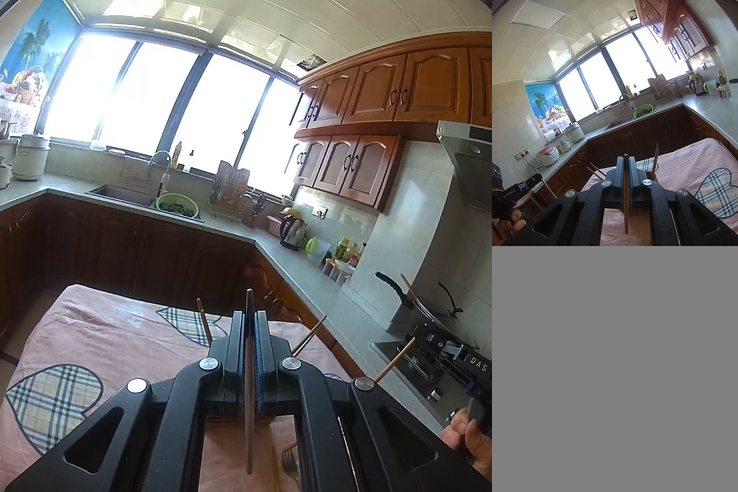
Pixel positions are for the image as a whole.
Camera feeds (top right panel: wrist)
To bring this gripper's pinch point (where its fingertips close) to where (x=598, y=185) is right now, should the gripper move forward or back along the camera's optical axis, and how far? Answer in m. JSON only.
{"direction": "back", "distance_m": 0.057}

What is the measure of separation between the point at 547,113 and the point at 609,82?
1268mm

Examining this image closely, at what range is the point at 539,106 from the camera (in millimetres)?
1723

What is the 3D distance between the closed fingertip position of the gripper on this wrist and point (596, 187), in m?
0.06

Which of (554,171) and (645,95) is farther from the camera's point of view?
(645,95)

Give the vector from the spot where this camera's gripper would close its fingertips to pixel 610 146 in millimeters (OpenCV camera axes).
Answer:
(-77, 276, 1469)

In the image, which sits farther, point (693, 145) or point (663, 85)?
point (663, 85)

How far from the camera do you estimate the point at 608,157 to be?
1665mm

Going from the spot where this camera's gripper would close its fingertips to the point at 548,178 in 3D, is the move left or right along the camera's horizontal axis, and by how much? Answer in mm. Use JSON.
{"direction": "left", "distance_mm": 678}

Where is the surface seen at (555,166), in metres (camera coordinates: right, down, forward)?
(-0.662, 0.463, 1.093)

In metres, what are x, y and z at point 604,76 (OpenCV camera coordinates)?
(-0.207, -0.851, 2.034)

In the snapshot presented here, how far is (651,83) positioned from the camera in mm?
1603

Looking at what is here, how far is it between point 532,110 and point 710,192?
2.06m

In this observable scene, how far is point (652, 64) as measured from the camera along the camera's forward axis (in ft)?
5.70

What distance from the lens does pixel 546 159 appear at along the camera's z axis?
114.3 centimetres

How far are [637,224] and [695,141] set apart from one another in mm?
1188

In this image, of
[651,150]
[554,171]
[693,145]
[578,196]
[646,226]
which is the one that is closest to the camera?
[578,196]

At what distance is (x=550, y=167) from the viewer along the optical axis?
3.728 ft

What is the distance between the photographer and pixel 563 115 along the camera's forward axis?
7.213 ft

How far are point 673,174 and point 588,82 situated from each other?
2.15m

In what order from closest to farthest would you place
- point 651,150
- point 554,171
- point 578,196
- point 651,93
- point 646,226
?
point 578,196 < point 646,226 < point 554,171 < point 651,150 < point 651,93

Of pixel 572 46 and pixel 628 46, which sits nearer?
pixel 572 46

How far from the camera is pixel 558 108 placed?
2146mm

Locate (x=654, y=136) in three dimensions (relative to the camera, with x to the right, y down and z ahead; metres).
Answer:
(0.486, 0.169, 1.390)

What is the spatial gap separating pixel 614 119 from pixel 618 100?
1.170ft

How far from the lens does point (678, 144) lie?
1.32m

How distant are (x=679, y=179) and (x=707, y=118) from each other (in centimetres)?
45.6
